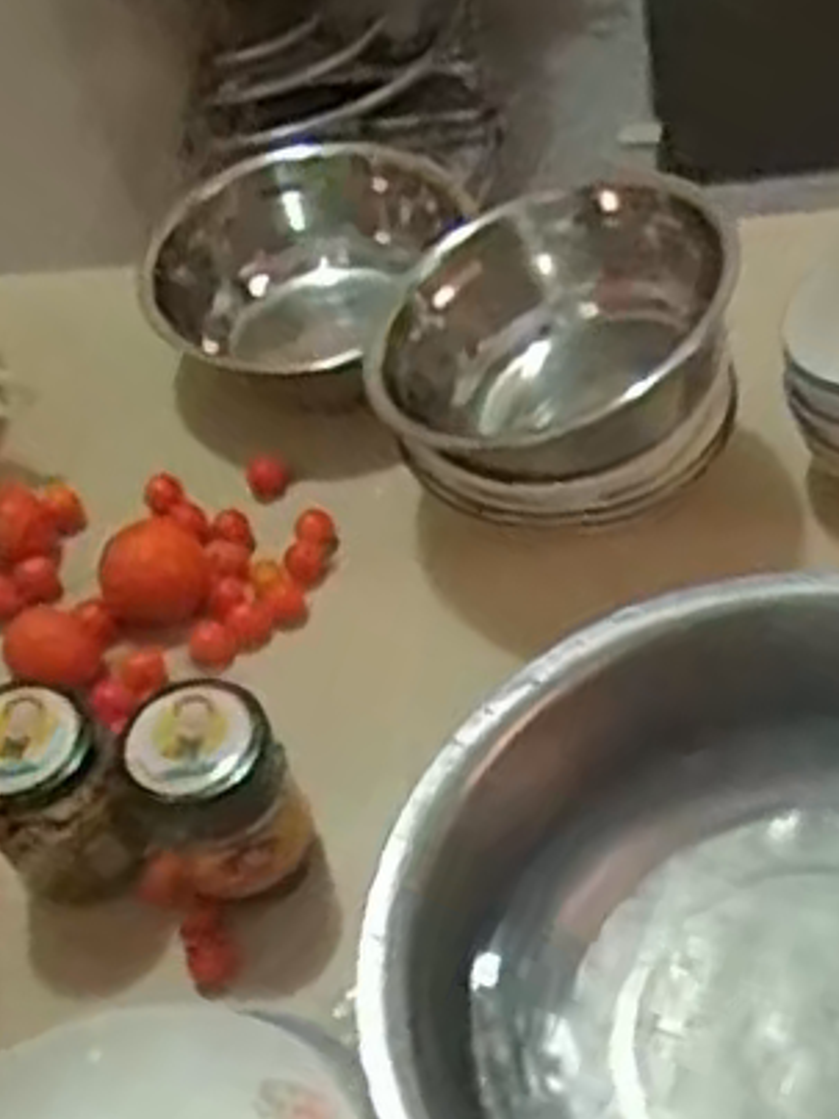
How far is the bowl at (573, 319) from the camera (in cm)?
78.3
